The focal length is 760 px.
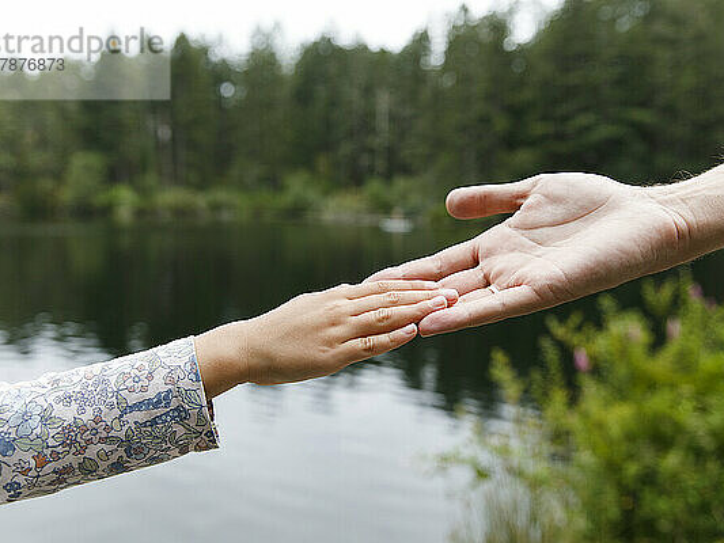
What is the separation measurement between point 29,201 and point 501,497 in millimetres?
28201

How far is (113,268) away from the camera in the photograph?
1889cm

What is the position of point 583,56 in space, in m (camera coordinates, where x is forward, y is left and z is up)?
(23.10, -6.77, 6.58)

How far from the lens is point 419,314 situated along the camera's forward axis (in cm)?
119

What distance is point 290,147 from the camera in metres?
30.8

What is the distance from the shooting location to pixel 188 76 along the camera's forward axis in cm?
3255

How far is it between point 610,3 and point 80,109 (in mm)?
20453

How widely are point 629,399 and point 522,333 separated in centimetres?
982

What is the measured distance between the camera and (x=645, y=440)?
323 centimetres

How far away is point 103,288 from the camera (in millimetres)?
16854

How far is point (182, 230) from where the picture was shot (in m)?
26.5

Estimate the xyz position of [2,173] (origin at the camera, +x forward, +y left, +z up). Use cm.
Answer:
(2896, 1362, 373)

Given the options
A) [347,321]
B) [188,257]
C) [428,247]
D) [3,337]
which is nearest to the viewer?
[347,321]

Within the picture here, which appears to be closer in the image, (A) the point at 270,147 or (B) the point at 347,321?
(B) the point at 347,321

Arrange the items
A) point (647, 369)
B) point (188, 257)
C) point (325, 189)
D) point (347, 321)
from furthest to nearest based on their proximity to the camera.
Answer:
point (325, 189) → point (188, 257) → point (647, 369) → point (347, 321)

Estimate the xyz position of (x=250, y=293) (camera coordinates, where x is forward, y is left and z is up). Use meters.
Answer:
(15.83, 2.31, -0.47)

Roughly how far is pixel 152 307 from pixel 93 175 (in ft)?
52.1

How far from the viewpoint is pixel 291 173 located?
30.6 m

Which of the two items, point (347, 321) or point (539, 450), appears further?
point (539, 450)

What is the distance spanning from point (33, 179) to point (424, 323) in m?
30.3

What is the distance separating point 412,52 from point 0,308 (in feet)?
56.4

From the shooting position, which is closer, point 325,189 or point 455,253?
point 455,253

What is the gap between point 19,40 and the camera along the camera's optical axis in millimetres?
19967
